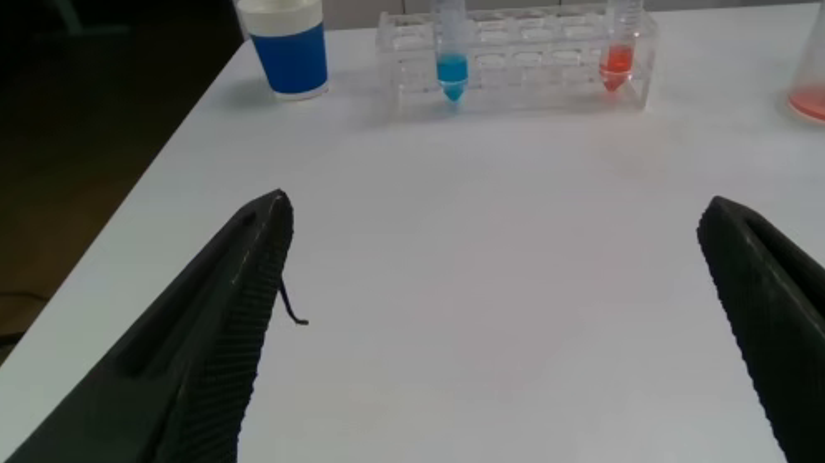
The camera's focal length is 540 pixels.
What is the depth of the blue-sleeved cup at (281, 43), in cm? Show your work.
Real size ≈ 6.3 cm
Opposite edges: (254, 45), (322, 40)
Size in pixels = √((322 - 254)² + (45 - 40)²) = 68 px
Depth = focal length × real size / size in pixels = 540 × 6.3 / 68 = 50.0 cm
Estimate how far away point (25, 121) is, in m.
2.214
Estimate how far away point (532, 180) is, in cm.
41.3
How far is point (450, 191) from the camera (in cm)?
40.8
